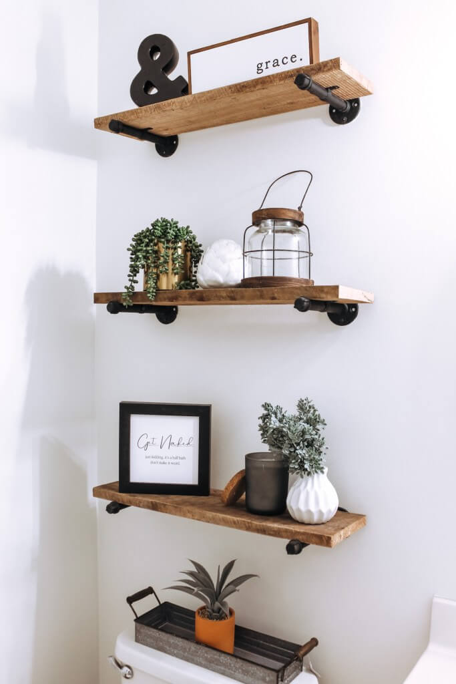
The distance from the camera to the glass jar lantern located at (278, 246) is 72.6 inches.
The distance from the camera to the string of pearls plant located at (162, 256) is 76.8 inches.
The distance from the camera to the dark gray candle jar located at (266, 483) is 73.0 inches.
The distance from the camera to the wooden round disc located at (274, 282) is 70.6 inches.
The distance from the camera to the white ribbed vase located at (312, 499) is 70.4 inches.
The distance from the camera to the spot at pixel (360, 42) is 73.8 inches.
